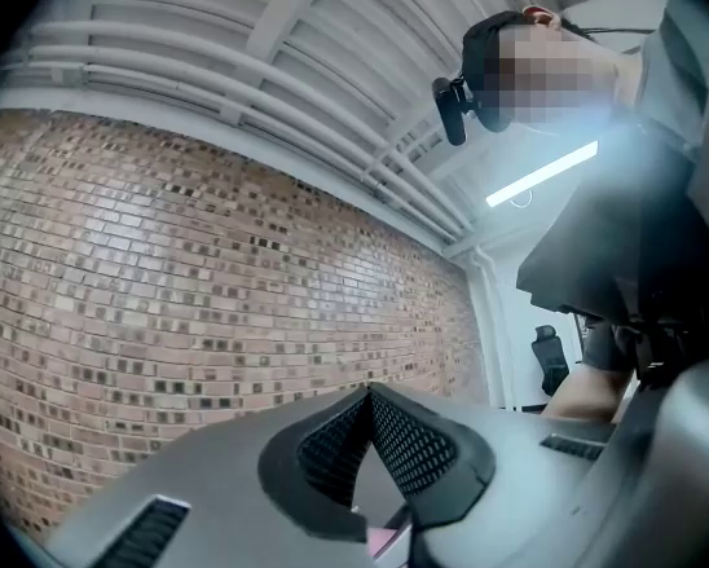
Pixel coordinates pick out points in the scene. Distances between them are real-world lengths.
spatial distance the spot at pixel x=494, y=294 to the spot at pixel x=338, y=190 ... 8 ft.
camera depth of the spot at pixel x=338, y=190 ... 5 ft.
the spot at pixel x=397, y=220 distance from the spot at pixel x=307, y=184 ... 3 ft.
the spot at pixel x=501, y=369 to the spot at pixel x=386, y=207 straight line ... 9 ft.
